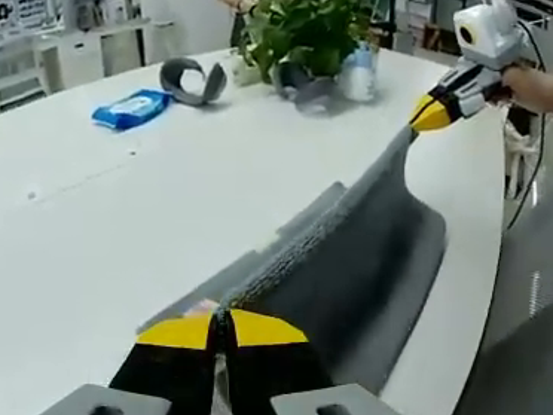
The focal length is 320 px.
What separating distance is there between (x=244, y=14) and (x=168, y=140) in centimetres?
130.1

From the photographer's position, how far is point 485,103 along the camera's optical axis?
293 millimetres

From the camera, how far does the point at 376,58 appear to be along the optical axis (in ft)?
2.567

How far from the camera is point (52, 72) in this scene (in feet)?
6.339

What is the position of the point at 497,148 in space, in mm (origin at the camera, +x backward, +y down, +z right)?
(-645, -126, 568)

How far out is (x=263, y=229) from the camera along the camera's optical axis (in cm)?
38.8

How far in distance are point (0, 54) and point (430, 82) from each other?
2.896 metres

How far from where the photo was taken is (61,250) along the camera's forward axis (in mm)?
319

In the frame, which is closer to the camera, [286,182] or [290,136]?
[286,182]

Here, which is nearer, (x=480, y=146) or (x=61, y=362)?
(x=61, y=362)

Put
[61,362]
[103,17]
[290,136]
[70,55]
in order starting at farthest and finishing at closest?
[103,17] > [70,55] > [290,136] > [61,362]

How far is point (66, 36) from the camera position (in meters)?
1.939

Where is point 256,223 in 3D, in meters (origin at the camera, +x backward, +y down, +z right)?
(-0.396, 0.021, -0.025)

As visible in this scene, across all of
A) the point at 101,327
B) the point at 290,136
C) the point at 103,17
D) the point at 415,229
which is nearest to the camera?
the point at 101,327

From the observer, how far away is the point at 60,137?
548mm

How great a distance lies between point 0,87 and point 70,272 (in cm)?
246.0

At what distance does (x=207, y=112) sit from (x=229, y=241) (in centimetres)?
41.4

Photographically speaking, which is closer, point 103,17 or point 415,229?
point 415,229

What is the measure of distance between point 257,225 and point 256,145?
21.6cm

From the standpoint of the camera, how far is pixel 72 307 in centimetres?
26.3

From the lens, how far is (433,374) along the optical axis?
0.798 feet

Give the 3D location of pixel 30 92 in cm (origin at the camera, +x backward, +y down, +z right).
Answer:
(-180.3, -86.1, -193.0)

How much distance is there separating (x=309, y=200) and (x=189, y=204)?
0.167m
